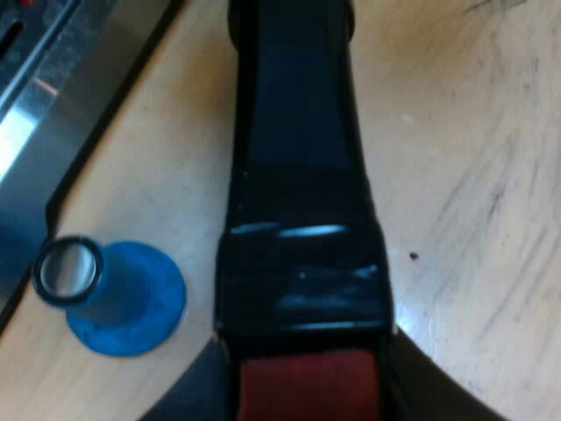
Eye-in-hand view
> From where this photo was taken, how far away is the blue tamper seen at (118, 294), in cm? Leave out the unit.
19.1
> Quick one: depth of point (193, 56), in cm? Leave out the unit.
27.7
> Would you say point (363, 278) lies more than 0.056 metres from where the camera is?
Yes.
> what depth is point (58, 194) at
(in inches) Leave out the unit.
9.4
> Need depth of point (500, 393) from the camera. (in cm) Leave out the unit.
22.6
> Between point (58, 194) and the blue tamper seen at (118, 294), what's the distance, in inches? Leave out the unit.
2.9
